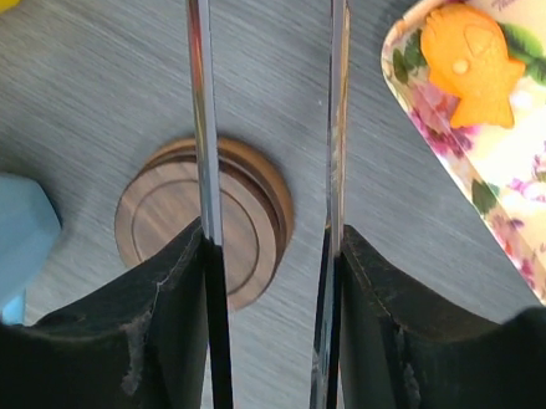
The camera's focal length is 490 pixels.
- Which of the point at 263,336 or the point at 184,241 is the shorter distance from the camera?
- It's the point at 184,241.
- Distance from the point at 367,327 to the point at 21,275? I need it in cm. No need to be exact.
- Estimated: 25 cm.
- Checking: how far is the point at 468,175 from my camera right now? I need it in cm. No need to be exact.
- 24 cm or so.
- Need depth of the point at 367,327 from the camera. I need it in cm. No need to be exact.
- Its depth is about 7 cm.
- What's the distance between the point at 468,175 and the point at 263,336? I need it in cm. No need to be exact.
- Roughly 16 cm in a straight line.
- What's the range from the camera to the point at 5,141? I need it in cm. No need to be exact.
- Approximately 29 cm.
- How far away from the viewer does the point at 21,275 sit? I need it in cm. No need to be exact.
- 27 cm.
